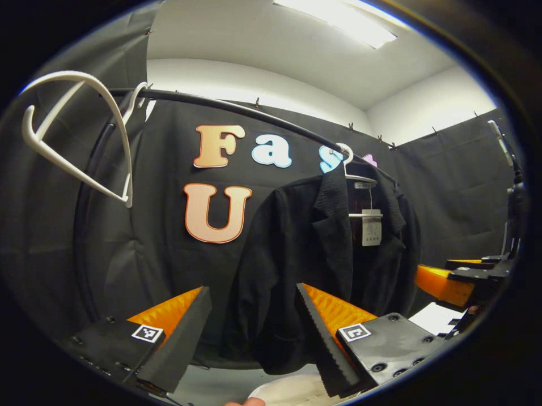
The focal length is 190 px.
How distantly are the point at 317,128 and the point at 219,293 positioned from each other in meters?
1.301

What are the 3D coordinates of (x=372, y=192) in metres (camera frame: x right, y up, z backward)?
(0.235, 0.027, -0.370)

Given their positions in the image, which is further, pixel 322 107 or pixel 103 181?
pixel 322 107

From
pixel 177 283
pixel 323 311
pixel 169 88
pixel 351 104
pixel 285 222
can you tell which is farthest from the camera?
pixel 351 104

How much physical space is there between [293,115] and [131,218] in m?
1.202

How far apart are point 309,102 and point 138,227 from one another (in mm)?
1884

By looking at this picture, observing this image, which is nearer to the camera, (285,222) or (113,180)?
(285,222)

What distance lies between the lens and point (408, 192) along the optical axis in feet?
3.418

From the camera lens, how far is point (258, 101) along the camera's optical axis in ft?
3.564

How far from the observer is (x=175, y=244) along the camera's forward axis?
79.7cm

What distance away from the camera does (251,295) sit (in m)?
0.321

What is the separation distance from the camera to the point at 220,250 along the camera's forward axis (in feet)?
2.761

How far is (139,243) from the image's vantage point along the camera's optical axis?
0.679m

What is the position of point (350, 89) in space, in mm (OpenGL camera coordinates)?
(1035, 1589, -1661)

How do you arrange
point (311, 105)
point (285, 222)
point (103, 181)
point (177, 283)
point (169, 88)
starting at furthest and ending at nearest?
1. point (311, 105)
2. point (169, 88)
3. point (177, 283)
4. point (103, 181)
5. point (285, 222)

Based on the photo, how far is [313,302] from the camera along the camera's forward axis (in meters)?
0.111

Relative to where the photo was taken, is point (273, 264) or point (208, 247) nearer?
point (273, 264)

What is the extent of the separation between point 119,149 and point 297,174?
3.103 ft

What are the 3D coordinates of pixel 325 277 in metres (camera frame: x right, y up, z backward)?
(0.110, -0.163, -0.315)

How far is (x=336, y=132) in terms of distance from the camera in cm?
117.4

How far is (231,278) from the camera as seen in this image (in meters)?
0.828

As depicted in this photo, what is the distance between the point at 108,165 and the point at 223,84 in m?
1.237

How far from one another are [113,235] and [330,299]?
0.832 m
